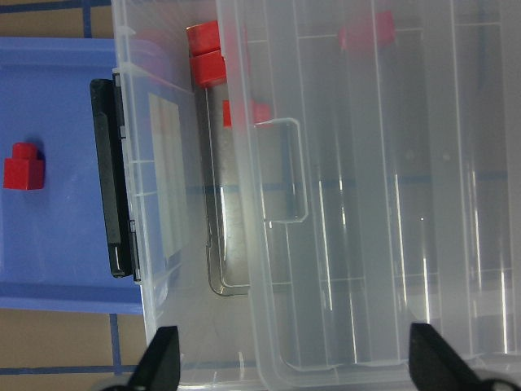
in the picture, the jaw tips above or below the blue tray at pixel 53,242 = Below.
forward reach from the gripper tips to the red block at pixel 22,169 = 30 cm.
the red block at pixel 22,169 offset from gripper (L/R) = 30 cm to the left.
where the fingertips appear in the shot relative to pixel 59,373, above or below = Above.
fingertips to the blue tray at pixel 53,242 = 44 cm.
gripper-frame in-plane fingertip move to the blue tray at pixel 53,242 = 29 cm to the left, then 4 cm down.
